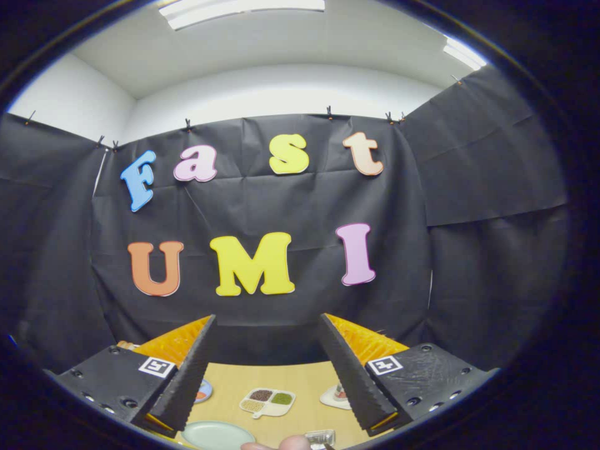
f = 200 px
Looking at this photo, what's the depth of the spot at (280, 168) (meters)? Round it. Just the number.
0.84

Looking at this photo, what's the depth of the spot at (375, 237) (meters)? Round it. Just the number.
0.86

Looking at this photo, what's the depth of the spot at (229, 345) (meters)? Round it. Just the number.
0.69

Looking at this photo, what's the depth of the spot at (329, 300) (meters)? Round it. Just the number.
0.79

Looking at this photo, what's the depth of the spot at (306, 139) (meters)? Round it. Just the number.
0.89

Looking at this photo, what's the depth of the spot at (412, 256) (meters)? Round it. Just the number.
0.85

